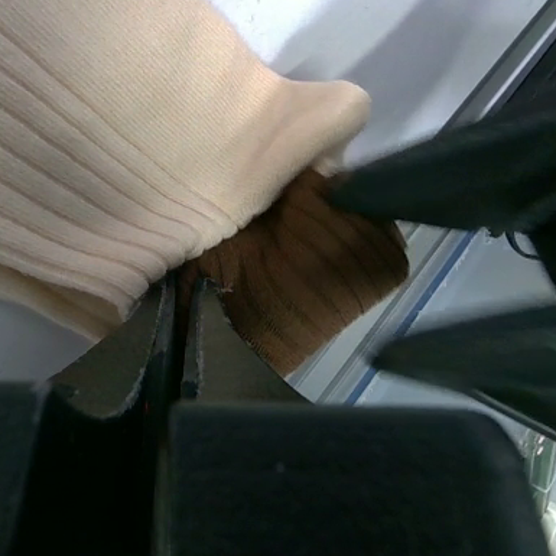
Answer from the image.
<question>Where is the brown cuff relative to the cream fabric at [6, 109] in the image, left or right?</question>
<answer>Right.</answer>
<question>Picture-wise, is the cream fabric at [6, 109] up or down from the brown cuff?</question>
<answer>Up.</answer>
